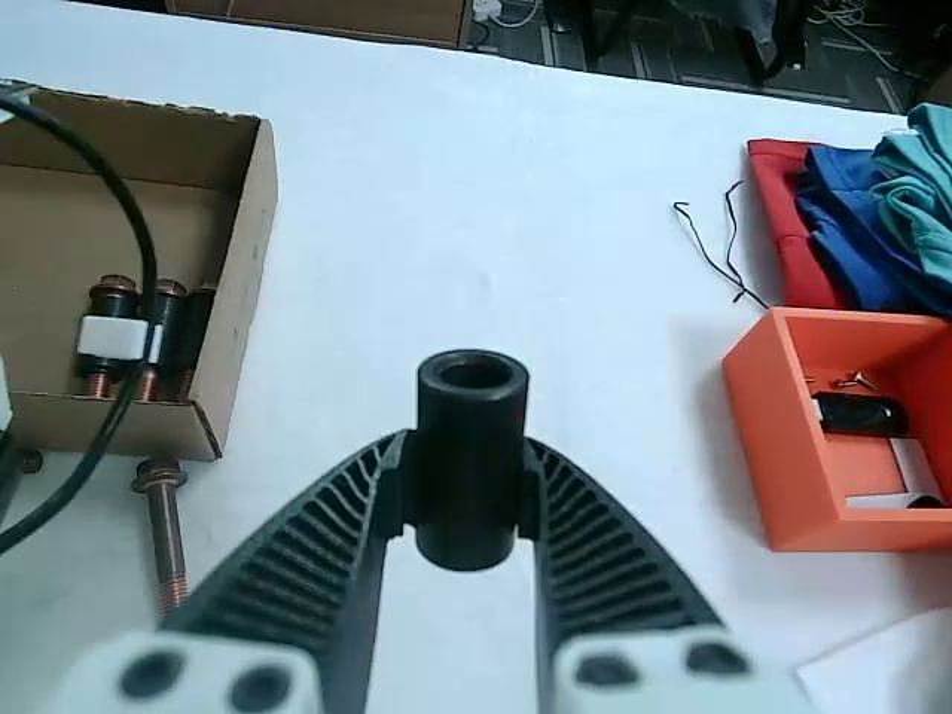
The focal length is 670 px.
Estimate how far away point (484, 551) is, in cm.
13.6
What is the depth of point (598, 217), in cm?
41.1
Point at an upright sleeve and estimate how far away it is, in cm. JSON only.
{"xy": [469, 454], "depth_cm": 12.3}
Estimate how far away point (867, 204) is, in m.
0.373
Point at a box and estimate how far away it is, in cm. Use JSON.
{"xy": [246, 253], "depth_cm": 29.8}
